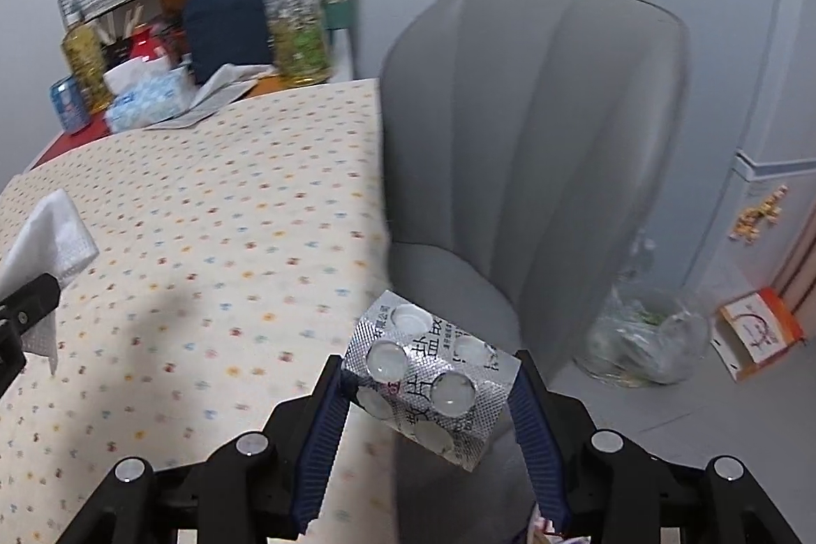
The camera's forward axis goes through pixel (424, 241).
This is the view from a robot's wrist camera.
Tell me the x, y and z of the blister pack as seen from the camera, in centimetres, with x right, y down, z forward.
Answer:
(0.2, 3.2, 10.7)
